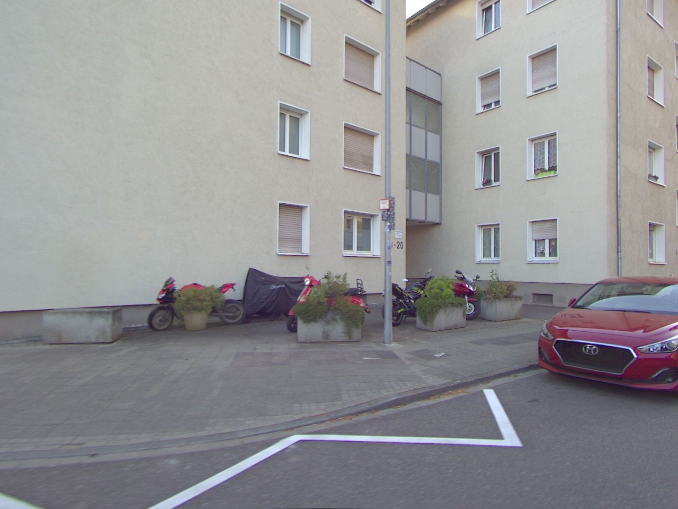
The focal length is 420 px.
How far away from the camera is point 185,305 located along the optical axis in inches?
310

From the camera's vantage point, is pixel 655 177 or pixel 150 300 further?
pixel 655 177

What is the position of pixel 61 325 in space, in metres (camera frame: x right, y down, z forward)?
(-5.05, 1.24, 7.41)

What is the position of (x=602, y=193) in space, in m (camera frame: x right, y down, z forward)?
(8.87, -1.98, 14.41)

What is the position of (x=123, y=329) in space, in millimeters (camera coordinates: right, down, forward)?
(-4547, 1527, 8662)

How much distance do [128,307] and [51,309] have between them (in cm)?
185

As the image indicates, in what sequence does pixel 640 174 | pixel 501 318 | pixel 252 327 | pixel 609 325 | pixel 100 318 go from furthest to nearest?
pixel 640 174
pixel 501 318
pixel 252 327
pixel 100 318
pixel 609 325

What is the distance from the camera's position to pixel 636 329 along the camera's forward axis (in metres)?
5.27

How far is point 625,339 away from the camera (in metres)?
5.20

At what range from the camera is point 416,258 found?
20870 mm

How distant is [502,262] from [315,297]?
11698 millimetres

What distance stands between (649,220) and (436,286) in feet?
42.9

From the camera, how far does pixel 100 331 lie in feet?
24.6

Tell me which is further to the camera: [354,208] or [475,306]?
[354,208]

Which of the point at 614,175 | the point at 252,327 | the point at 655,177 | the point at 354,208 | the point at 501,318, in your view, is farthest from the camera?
the point at 655,177

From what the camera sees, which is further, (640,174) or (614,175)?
(640,174)

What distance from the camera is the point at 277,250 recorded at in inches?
460

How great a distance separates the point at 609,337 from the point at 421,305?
14.6 feet

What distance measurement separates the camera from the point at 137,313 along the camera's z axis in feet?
30.4

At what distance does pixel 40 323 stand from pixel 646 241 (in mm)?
21271

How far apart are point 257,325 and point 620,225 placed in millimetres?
13372

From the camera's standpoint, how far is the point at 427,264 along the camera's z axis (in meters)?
20.3

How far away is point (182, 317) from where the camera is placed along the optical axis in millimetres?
7726
